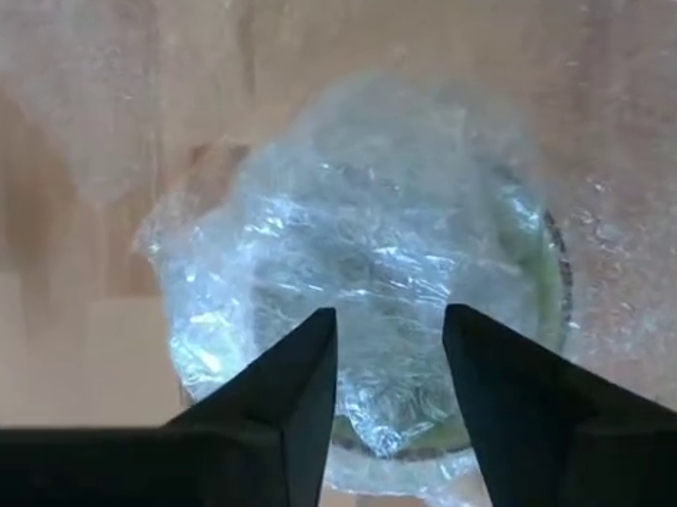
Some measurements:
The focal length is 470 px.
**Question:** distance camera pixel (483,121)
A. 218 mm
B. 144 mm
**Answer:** A

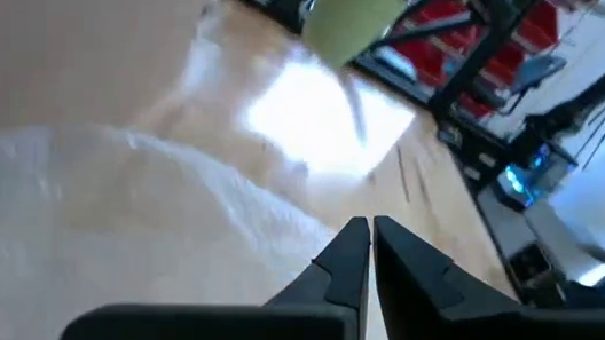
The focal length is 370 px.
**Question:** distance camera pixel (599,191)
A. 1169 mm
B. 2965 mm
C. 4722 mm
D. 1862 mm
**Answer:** B

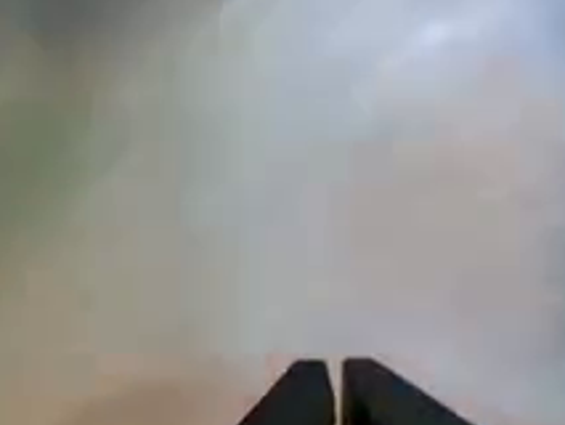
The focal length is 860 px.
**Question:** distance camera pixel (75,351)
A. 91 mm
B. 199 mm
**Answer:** B

